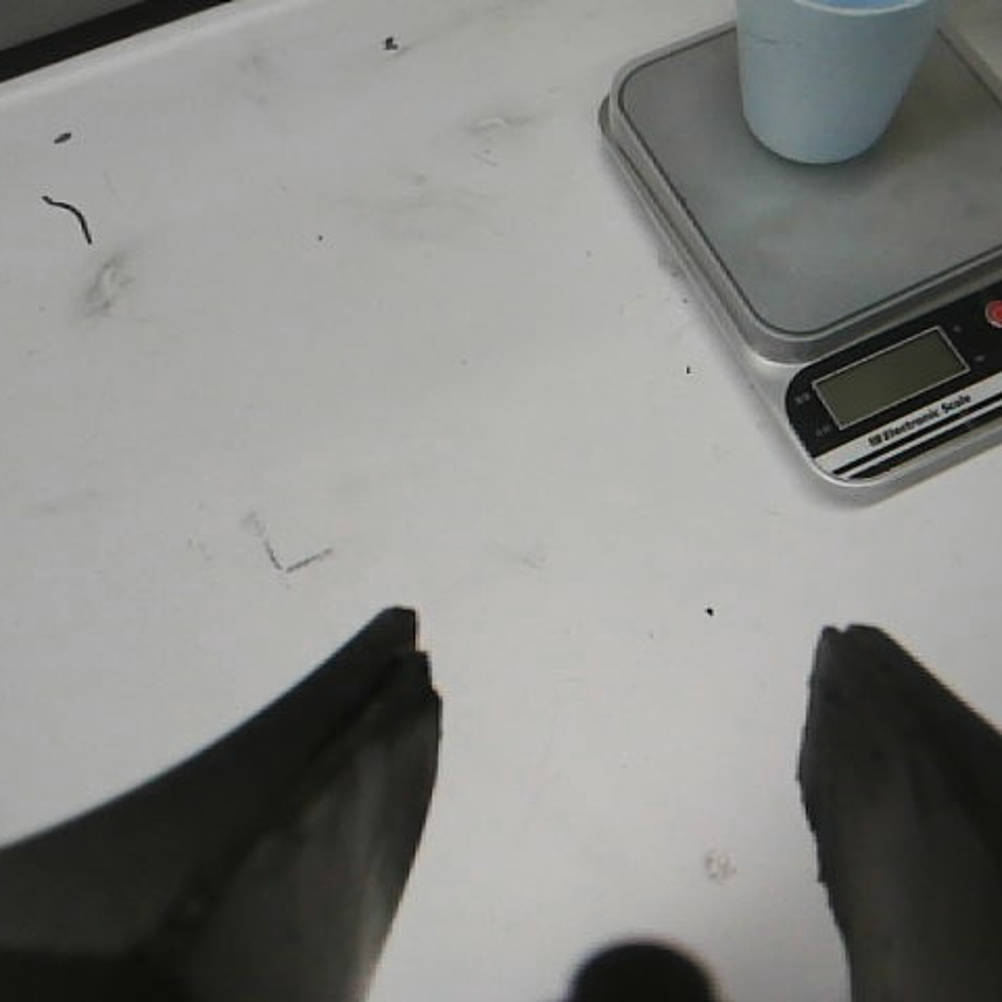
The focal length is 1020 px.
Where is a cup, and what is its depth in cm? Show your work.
Position in the image: (829, 67)
Opposite edges: (742, 82), (909, 82)
Apparent span = 909 − 742 = 167 px
True span ≈ 5.8 cm
Depth = focal length × true span ÷ apparent span = 1020 × 5.8 ÷ 167 = 35.4 cm
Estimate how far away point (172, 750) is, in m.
0.337
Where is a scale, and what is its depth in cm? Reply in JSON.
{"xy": [917, 301], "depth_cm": 37.5}
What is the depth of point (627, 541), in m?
0.367
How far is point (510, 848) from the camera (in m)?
0.323
